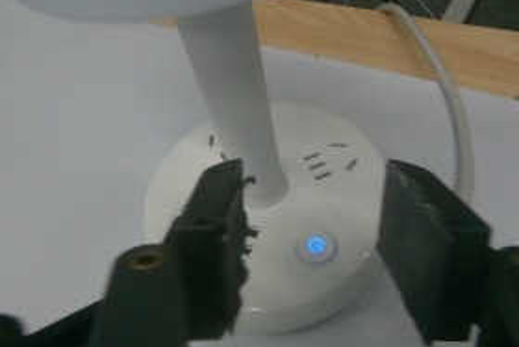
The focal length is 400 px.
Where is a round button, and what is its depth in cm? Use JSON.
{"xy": [316, 245], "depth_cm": 16.4}
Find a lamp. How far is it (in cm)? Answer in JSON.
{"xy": [314, 164], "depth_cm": 19.1}
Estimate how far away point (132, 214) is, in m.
0.226
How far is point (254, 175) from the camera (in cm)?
16.6
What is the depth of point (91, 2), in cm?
7.6
